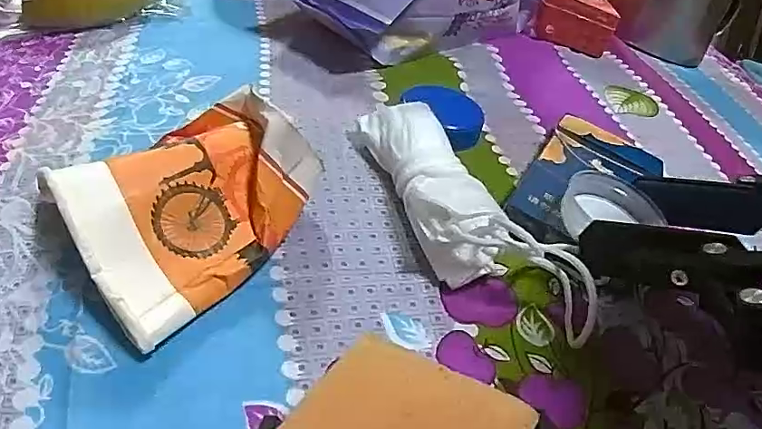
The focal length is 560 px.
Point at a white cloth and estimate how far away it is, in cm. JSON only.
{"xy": [458, 226], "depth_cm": 16.7}
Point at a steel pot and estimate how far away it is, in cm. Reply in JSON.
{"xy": [670, 1], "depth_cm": 36.7}
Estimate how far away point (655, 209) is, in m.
0.190
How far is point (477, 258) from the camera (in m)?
0.168
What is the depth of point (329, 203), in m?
0.191
